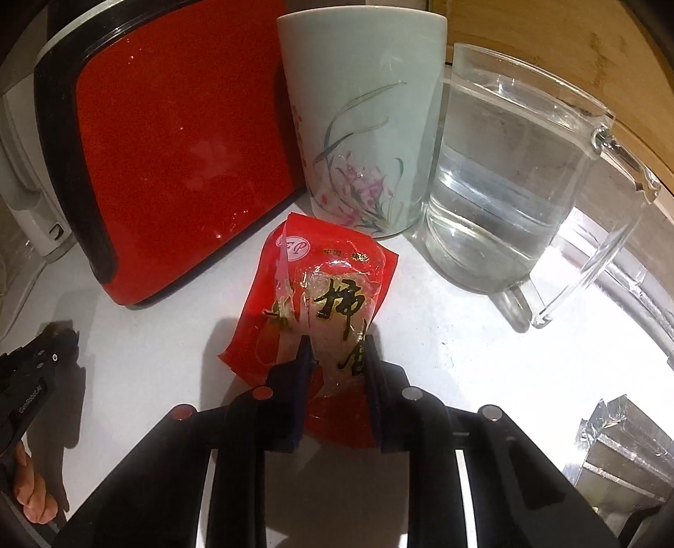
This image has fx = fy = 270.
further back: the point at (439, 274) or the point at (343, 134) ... the point at (439, 274)
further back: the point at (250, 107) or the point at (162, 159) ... the point at (250, 107)
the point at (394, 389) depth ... 3 inches
